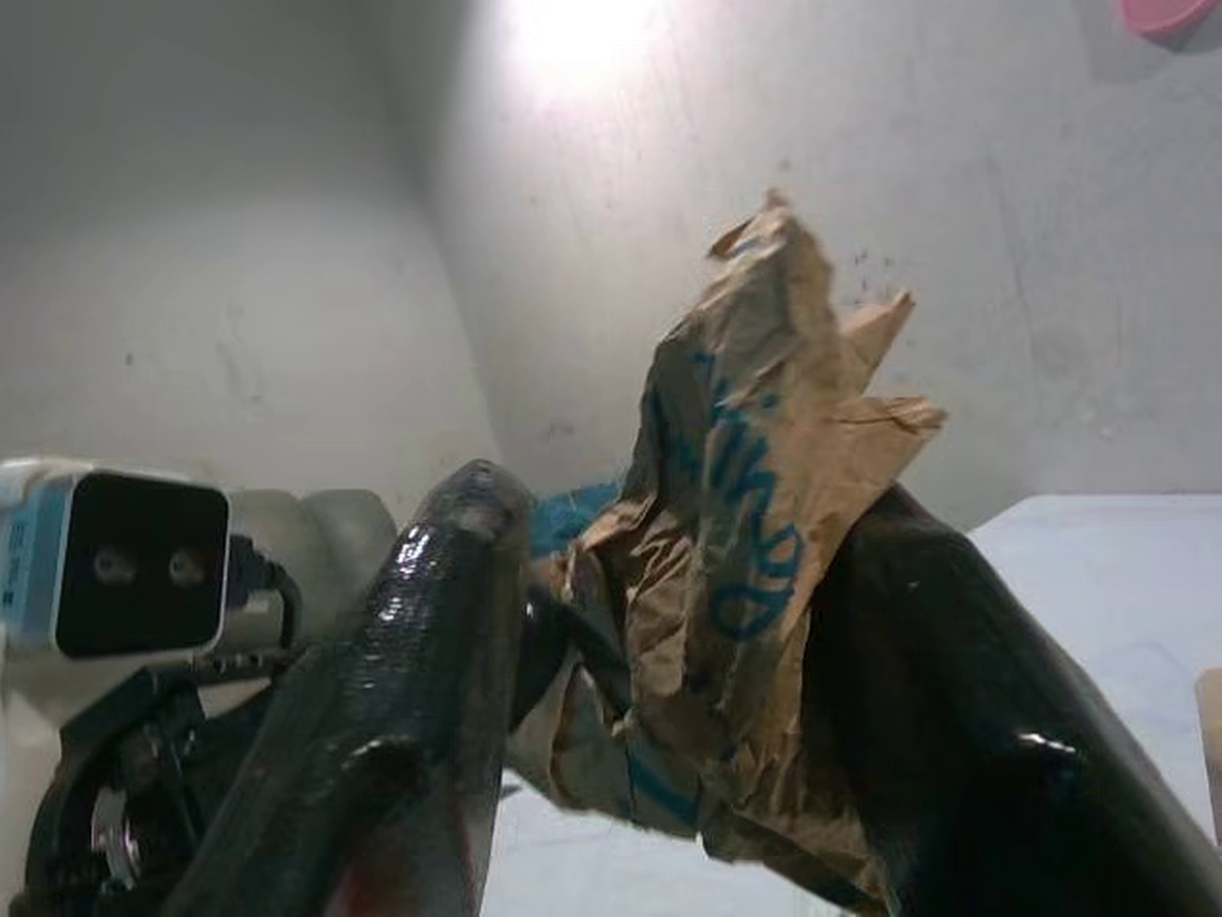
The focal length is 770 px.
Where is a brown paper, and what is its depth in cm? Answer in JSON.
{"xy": [766, 449], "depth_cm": 7.0}
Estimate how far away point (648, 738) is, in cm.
9.0
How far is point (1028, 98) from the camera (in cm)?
79.6
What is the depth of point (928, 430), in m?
0.083
